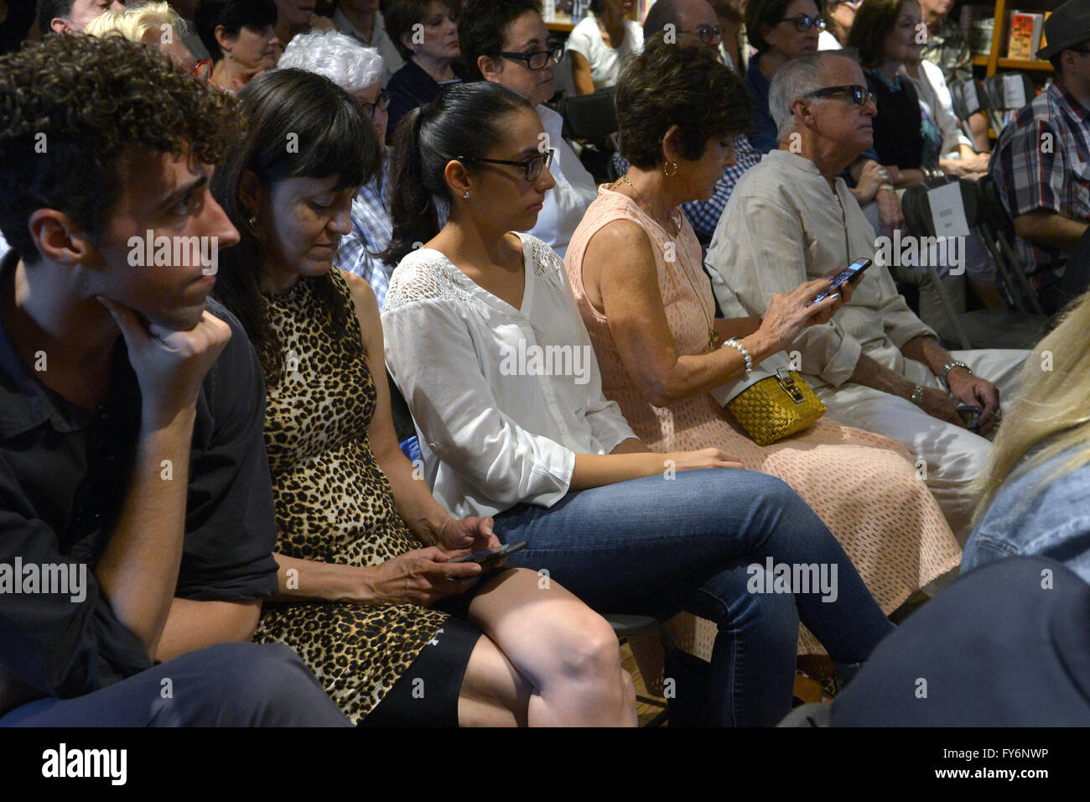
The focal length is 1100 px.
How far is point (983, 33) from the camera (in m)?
6.191
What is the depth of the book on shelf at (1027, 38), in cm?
608.6
